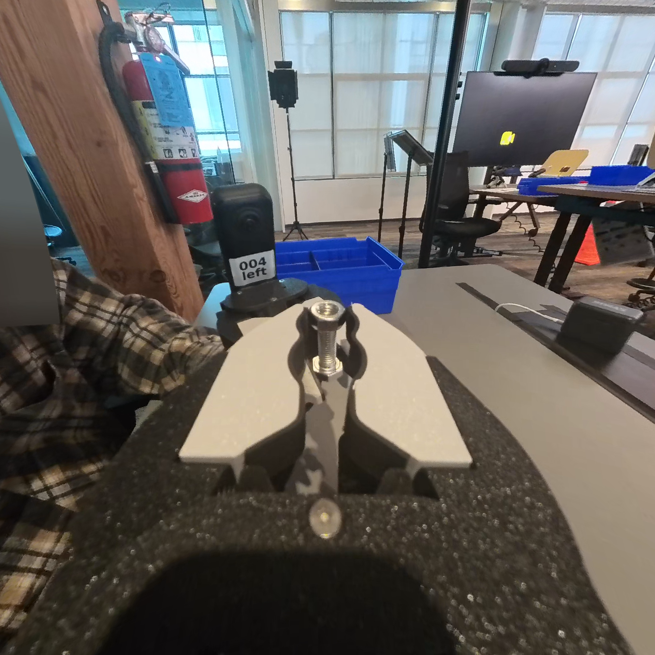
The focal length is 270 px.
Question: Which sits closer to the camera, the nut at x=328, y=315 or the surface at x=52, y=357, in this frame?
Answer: the nut at x=328, y=315

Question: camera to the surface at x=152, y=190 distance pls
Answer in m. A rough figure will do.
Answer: roughly 0.63 meters

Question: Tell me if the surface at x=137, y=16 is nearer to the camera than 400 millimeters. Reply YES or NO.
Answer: NO

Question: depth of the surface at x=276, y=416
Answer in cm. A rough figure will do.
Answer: roughly 7 centimeters

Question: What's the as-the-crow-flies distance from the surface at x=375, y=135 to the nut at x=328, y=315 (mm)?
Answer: roughly 5361 millimeters

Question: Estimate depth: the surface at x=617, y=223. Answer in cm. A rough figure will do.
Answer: roughly 204 centimeters

